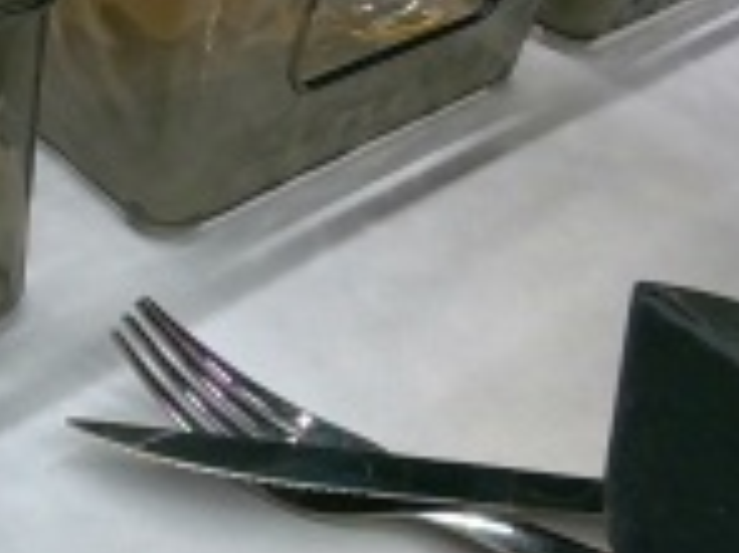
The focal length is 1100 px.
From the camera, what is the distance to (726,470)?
9.0 centimetres

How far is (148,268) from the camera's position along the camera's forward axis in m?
0.248

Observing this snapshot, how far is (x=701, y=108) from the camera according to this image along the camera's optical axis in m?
0.369

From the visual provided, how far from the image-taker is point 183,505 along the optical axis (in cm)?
20.2

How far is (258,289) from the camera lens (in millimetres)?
252

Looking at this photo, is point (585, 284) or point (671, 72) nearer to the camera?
point (585, 284)

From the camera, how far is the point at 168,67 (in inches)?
8.85

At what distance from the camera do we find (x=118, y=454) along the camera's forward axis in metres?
0.207

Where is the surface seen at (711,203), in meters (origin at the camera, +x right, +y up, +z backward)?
(0.091, 0.020, -0.328)

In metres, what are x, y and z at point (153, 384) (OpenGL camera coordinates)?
(-0.043, -0.022, -0.214)

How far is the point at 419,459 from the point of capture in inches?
8.48

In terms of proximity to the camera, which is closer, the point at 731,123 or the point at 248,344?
the point at 248,344

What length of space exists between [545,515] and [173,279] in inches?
3.70

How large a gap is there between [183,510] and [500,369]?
8.4 centimetres

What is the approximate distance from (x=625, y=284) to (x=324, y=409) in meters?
0.096

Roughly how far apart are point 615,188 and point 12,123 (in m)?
0.186

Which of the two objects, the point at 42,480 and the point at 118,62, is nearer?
the point at 42,480

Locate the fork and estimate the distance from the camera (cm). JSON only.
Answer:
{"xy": [188, 364], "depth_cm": 22.5}

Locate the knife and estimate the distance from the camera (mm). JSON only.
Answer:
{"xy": [379, 475], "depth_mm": 209}
